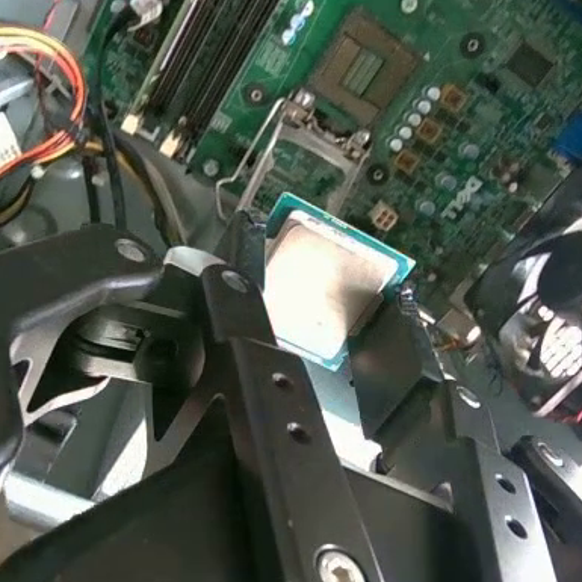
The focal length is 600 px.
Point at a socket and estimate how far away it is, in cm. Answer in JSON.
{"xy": [363, 62], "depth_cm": 28.6}
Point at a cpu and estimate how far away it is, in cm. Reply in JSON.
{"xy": [325, 289], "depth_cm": 15.0}
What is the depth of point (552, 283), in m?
0.24
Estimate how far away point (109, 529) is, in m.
0.06
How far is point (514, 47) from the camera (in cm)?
28.5
